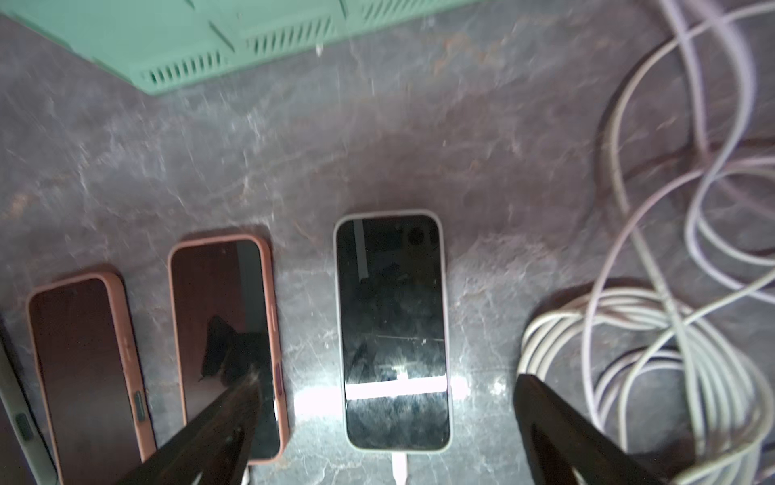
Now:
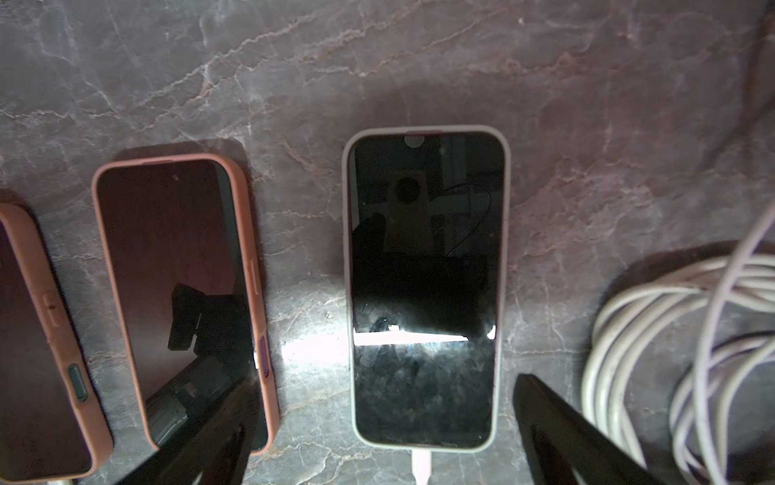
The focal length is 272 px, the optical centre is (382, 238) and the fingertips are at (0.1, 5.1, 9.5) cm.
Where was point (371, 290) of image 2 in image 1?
[355, 323]
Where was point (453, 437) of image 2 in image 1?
[421, 440]
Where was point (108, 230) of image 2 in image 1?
[175, 288]
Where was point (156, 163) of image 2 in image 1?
[212, 242]
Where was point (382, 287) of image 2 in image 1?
[362, 320]
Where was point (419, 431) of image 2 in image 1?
[395, 437]
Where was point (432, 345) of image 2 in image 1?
[400, 364]
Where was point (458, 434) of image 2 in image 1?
[425, 438]
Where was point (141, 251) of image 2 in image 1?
[195, 302]
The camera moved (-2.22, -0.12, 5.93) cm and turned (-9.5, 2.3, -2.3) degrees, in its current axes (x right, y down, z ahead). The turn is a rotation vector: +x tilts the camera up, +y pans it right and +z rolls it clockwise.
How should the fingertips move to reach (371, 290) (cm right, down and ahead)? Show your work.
Match in image 1: (355, 323)
Lens distortion: small
With the camera's turn undone = (355, 323) rotated by (9.5, -2.3, 2.3) degrees = (343, 275)
Disparity in x = 343 - 371 = -28 px
Pixels from centre = 343 - 382 = -39 px
Depth = (focal length * move right - pixels from centre * move ahead) / disparity = (272 * (-2.22) - (-39) * 5.93) / (-28) = (-603.84 - (-231.27)) / (-28) = -372.57 / (-28) = 13.3 cm
Right of the camera = (x - centre x) * depth / focal length = (371 - 382) * 13.3 / 272 = -0.5 cm
Down from the camera = (y - centre y) * depth / focal length = (290 - 238) * 13.3 / 272 = 2.5 cm
From the fingertips = (right, down, depth) - fingertips = (-0.5, 2.5, 13.3) - (0.1, 5.1, 9.5) = (-0.6, -2.6, 3.8) cm
Between the fingers? no
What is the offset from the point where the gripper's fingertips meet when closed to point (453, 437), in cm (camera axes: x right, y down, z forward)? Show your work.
Match in image 1: (421, 440)
Lens distortion: small
With the camera's turn undone = (421, 440) rotated by (9.5, -2.3, 2.3) degrees = (400, 378)
Disparity in y = 378 - 437 = -59 px
Pixels from centre = 378 - 238 = 140 px
Depth = (focal length * move down - pixels from centre * move ahead) / disparity = (272 * (-0.12) - 140 * 5.93) / (-59) = (-32.64 - 830.2) / (-59) = -862.84 / (-59) = 14.6 cm
Right of the camera: about 3.8 cm
Down from the camera: about 10.0 cm
From the fingertips = (right, down, depth) - fingertips = (3.8, 10.0, 14.6) - (0.1, 5.1, 9.5) = (3.7, 4.9, 5.1) cm
Between the fingers? no
